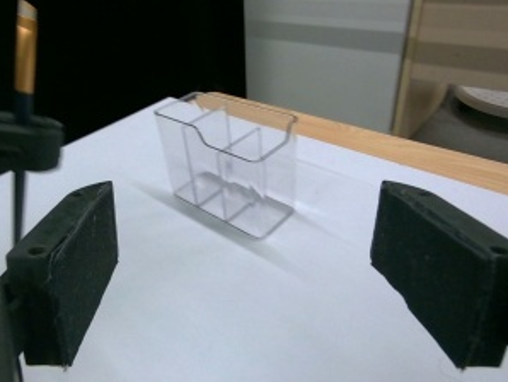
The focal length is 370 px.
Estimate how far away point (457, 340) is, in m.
0.07
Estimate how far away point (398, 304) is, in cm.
26.9
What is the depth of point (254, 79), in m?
1.75
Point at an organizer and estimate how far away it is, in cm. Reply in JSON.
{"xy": [232, 159], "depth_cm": 30.8}
